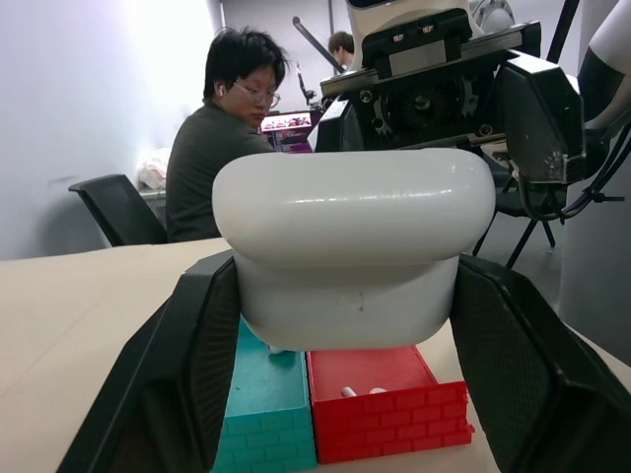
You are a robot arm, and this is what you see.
Which lies at a shorter distance from the camera: the person near (221, 138) or the case near (350, 246)?
Answer:
The case is nearer.
What's the depth of the spot at (373, 331) in this frame?
Answer:
Its depth is about 89 millimetres.
Say which is nearer to the lens: the spot at (366, 129) or the spot at (380, 239).
Answer:
The spot at (380, 239).
Estimate how far from the lens the spot at (257, 229) is.
Answer:
Roughly 74 millimetres from the viewpoint.
From this vantage point, how far off is the spot at (330, 452)?
Answer:
Around 216 millimetres.
what is distance of the spot at (390, 73) to the camera
Answer:
Roughly 150 millimetres.
I'd like the distance from the camera to the spot at (105, 387).
Answer:
Close to 61 millimetres.
